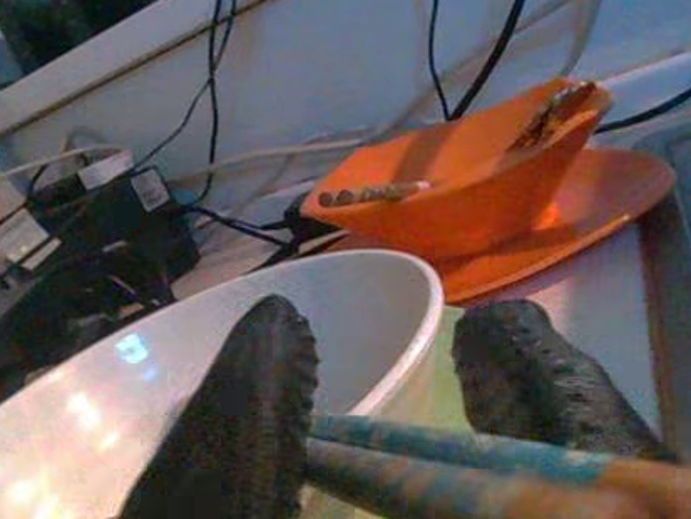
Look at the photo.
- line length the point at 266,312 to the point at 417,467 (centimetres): 3.4
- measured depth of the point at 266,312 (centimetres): 9.1
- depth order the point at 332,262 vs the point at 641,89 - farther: point at 641,89
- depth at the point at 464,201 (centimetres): 33.6
